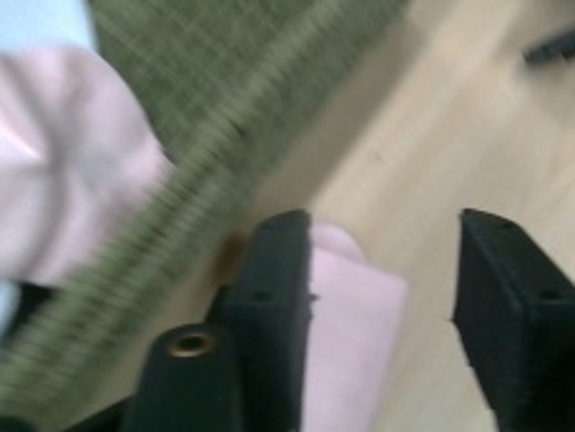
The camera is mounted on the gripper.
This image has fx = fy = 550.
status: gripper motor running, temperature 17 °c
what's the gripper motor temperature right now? the gripper motor is at 17 °c.
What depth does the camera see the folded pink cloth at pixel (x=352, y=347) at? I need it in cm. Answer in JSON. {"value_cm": 24.3}
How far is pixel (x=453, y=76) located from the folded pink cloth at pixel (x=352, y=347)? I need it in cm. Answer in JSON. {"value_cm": 15.0}
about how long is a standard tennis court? a standard tennis court is about 23.8 metres long, or 78 feet.
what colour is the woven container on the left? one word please green
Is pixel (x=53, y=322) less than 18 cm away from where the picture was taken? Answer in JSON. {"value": true}
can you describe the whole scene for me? a black gripper is reaching down over a pale wood-look surface, with a pink piece of cloth by its left finger. to the left is a green woven container holding more soft items in pink, light blue and black. the picture is a bit blurry, and a small dark object sits near the top right.
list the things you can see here there's a woven container with some soft items in it, a pink cloth on the surface, a small dark object and two black gripper fingers.
